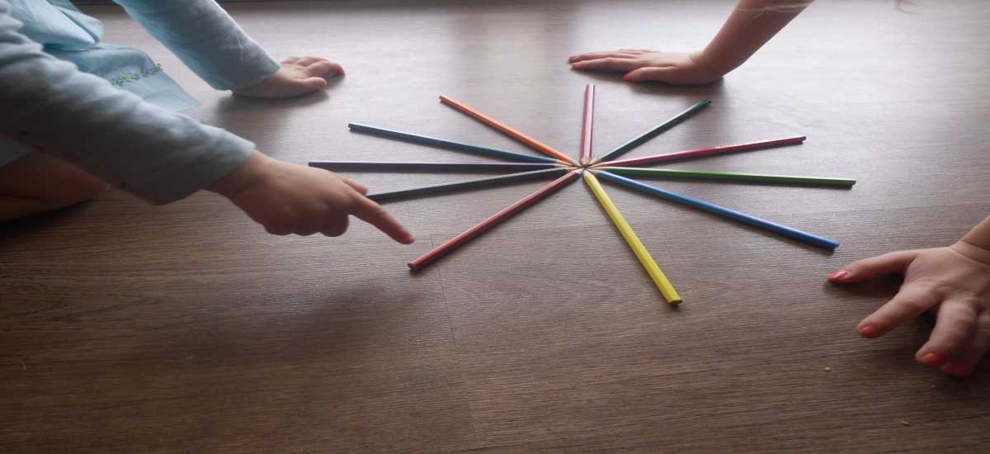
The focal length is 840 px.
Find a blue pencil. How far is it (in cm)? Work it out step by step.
Location: (722, 210)
Edge pixels: (595, 172), (836, 246)
Size in pixels = sqrt((836 - 595)**2 + (246 - 172)**2) = 252 px
Actual size ~ 15.8 cm
Distance from the camera = focal length * actual size / size in pixels = 840 * 15.8 / 252 = 52.7 cm
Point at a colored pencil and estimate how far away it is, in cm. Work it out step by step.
Location: (728, 176)
Edge pixels: (595, 167), (855, 183)
Size in pixels = sqrt((855 - 595)**2 + (183 - 167)**2) = 260 px
Actual size ~ 17.5 cm
Distance from the camera = focal length * actual size / size in pixels = 840 * 17.5 / 260 = 56.5 cm
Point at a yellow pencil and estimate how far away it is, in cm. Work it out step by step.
Location: (633, 240)
Edge pixels: (585, 172), (676, 304)
Size in pixels = sqrt((676 - 585)**2 + (304 - 172)**2) = 160 px
Actual size ~ 9.5 cm
Distance from the camera = focal length * actual size / size in pixels = 840 * 9.5 / 160 = 49.9 cm
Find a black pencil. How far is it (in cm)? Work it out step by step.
Location: (461, 186)
Edge pixels: (368, 197), (564, 169)
Size in pixels = sqrt((564 - 368)**2 + (197 - 169)**2) = 198 px
Actual size ~ 13.0 cm
Distance from the camera = focal length * actual size / size in pixels = 840 * 13.0 / 198 = 55.2 cm
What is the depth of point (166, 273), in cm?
48.5
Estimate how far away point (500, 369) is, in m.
0.432
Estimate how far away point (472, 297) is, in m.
0.471
